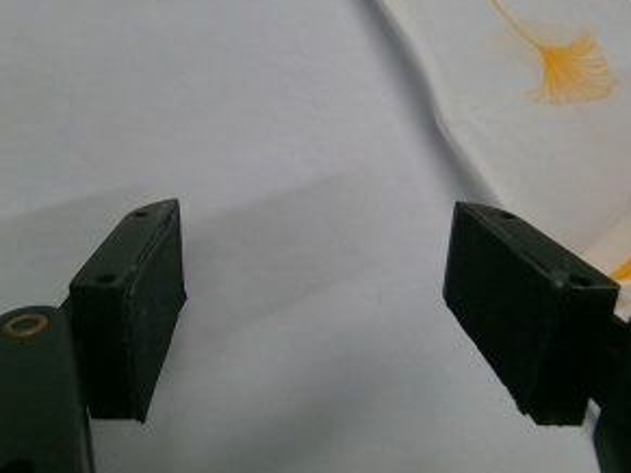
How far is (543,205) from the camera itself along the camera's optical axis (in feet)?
0.569

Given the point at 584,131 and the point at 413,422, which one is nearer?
the point at 413,422

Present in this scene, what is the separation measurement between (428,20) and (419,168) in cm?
6.2

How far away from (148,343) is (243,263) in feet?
0.189

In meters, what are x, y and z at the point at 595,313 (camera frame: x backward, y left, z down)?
(-0.073, -0.041, 0.011)

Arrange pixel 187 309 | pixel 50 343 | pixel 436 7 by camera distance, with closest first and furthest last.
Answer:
1. pixel 50 343
2. pixel 187 309
3. pixel 436 7

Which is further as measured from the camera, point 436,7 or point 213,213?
point 436,7

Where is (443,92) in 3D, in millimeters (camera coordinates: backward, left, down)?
(-172, -45, -52)

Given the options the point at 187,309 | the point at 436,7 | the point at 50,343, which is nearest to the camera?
the point at 50,343

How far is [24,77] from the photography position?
12.4 centimetres

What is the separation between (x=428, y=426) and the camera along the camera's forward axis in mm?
137

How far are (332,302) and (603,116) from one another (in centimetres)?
14.2

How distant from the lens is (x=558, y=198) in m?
0.177

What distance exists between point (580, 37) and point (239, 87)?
0.154m

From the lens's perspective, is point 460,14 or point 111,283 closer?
point 111,283

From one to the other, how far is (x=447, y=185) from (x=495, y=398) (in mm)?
68

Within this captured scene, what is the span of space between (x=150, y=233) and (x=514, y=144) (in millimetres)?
143

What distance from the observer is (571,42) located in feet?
0.673

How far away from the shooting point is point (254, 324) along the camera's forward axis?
0.128m

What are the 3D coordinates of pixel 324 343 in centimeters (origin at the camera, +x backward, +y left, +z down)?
(-13.3, -0.2, 3.0)

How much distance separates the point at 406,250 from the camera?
15.1cm

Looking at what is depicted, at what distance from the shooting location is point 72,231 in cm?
11.8

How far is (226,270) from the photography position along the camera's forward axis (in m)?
0.129
